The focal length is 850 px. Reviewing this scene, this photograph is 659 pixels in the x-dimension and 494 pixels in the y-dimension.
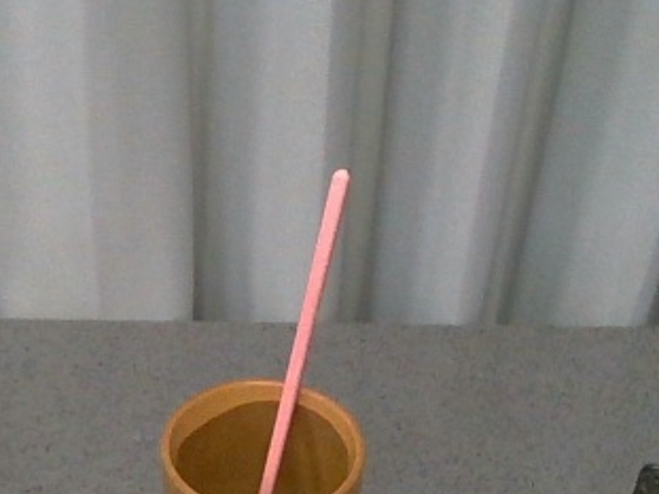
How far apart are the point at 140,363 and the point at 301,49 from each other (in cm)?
24.2

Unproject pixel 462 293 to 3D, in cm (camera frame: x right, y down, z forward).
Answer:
(10.0, 3.6, 66.7)

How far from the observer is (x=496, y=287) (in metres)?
0.705

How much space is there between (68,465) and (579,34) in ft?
1.509

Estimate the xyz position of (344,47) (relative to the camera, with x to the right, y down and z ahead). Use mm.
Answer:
(8, -131, 572)

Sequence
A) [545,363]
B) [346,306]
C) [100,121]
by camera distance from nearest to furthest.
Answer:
1. [100,121]
2. [545,363]
3. [346,306]

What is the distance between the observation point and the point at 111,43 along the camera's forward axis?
20.91 inches

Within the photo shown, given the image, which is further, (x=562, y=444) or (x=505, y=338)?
(x=505, y=338)

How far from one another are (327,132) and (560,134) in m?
0.192

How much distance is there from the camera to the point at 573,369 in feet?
2.067

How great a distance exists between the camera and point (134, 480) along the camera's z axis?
1.590ft

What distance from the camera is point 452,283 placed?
0.666 meters

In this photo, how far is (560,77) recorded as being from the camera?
65.6 centimetres

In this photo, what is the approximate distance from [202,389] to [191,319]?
0.350 feet

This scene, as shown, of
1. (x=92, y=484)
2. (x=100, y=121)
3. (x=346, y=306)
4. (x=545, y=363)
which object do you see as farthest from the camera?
(x=346, y=306)

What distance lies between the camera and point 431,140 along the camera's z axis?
63.5cm

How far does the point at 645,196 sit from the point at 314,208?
23.9 centimetres

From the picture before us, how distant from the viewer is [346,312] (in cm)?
70.0

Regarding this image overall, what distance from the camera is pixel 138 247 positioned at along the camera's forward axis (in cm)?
60.9

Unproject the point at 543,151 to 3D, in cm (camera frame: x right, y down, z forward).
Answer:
(16.1, -7.2, 68.5)

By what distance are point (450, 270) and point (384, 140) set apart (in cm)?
11.0

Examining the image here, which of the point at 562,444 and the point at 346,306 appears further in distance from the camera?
the point at 346,306

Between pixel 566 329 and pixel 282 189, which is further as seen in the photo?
pixel 566 329
